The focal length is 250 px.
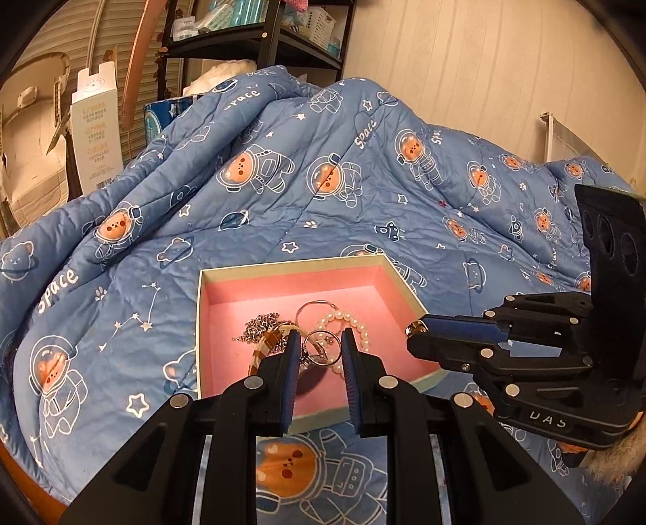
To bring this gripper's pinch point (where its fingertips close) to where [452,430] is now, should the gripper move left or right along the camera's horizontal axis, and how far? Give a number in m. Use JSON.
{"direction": "right", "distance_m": 0.041}

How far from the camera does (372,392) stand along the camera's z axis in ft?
0.25

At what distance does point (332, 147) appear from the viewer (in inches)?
14.74

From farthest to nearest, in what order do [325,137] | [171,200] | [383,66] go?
[383,66], [325,137], [171,200]

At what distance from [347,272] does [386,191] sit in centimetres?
24.8

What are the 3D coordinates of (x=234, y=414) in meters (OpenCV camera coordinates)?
(-0.026, 0.043, 0.062)

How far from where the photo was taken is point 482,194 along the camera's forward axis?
0.46 m

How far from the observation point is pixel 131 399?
0.14 meters

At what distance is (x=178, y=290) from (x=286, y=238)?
170 millimetres

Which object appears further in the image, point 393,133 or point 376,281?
point 393,133

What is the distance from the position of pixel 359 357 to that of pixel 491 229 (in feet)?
1.89

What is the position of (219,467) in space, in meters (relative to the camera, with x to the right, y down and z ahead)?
(-0.025, 0.048, 0.043)

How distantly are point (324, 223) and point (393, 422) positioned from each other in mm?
356

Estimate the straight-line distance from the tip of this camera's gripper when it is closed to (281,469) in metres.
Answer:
0.11

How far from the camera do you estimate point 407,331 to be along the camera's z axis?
140mm

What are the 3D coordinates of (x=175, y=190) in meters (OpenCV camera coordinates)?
(-0.206, -0.115, 0.291)

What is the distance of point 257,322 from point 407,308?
0.501 feet

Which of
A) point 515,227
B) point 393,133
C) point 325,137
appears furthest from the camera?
point 515,227

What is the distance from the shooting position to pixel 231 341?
0.22 meters

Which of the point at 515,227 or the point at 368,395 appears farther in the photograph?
the point at 515,227

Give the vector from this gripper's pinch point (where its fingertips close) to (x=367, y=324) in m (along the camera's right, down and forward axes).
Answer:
(0.048, 0.022, 0.130)

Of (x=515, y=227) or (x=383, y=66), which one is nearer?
(x=515, y=227)

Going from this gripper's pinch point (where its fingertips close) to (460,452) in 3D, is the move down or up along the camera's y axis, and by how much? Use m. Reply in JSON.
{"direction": "down", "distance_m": 0.017}

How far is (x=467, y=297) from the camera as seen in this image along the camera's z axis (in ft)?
1.04

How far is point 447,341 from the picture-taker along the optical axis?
121 millimetres

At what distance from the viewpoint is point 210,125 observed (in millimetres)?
313

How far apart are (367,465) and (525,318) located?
15.3 centimetres
